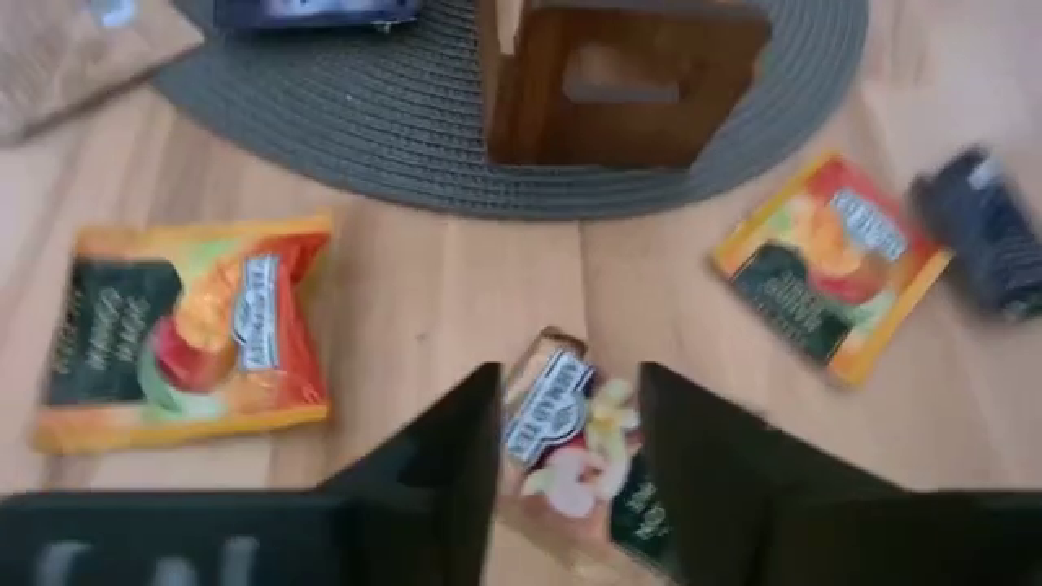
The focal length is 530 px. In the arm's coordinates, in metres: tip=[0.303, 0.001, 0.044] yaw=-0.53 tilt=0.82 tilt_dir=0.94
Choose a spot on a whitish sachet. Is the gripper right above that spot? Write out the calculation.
Whitish sachet: pixel (570, 440)
Spot straight below the gripper: (541, 439)
Gap right in the picture ≈ 0.009 m
Gap up in the picture ≈ 0.001 m
Picture right, in the arm's axes = (cos(yaw), sin(yaw)) = (cos(-0.53), sin(-0.53)) = (0.863, -0.506)
Picture up, in the arm's axes = (-sin(yaw), cos(yaw)) = (0.506, 0.863)
Move = gap right * picture right + gap up * picture up = 0.009 * (0.863, -0.506) + 0.001 * (0.506, 0.863) = (0.008, -0.004) m
New position = tip + move = (0.303, 0.001) + (0.008, -0.004) = (0.311, -0.003) m
Length of the move = sqrt(0.008^2 + (-0.004)^2) = 0.009 m
Lined up (within 0.02 m)? 0.009 < 0.02, so yes
